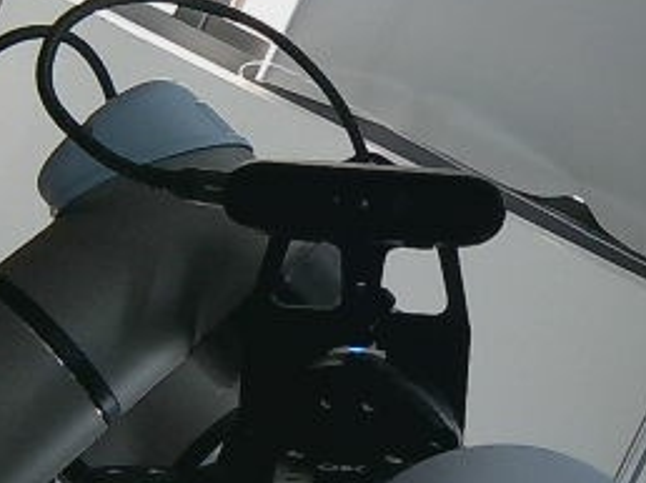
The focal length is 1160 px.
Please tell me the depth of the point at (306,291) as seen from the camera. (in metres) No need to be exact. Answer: 0.40 m
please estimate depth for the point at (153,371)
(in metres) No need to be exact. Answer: 0.46 m
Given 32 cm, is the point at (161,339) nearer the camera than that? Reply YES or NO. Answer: NO
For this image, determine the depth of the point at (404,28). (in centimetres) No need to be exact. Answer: 268 cm
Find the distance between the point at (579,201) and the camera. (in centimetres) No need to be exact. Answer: 272 cm
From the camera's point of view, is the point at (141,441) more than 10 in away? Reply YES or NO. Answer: YES
